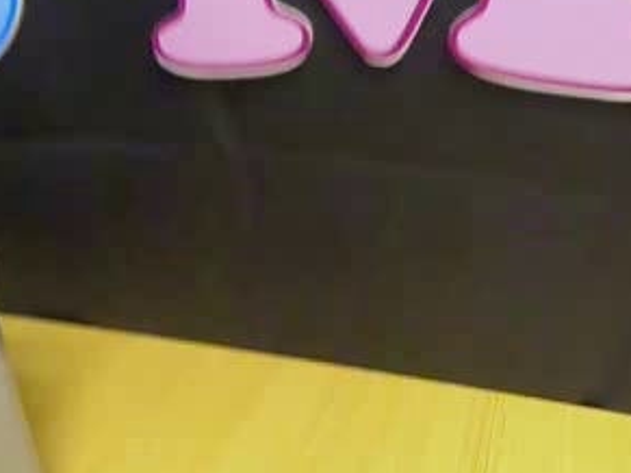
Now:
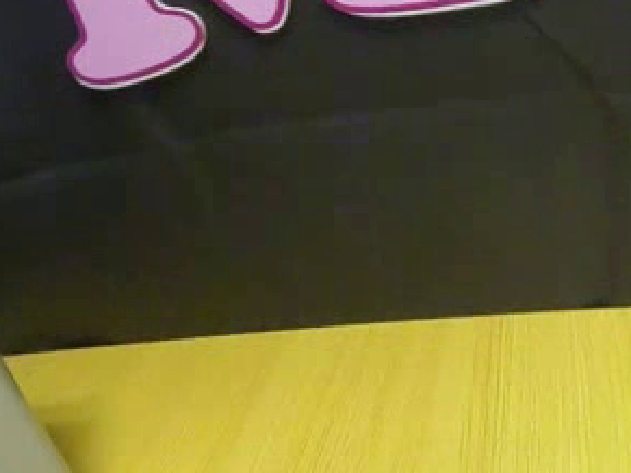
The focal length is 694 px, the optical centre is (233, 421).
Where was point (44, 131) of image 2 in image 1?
[101, 100]
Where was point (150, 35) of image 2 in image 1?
[252, 32]
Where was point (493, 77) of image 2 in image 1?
[582, 167]
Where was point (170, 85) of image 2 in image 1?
[253, 89]
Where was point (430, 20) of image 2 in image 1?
[546, 98]
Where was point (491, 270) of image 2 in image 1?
[506, 344]
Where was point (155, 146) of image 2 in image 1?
[212, 145]
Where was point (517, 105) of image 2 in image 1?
[593, 199]
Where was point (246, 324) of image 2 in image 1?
[243, 341]
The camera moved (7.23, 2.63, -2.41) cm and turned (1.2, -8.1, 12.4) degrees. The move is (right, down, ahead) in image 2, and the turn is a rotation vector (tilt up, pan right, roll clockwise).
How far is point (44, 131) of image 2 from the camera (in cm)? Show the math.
Same point in image 1: (101, 100)
Lens distortion: too large to triangulate
Depth ≈ 54.6 cm
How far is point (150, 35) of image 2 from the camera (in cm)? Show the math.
Same point in image 1: (252, 32)
Lens distortion: too large to triangulate
Depth ≈ 45.3 cm
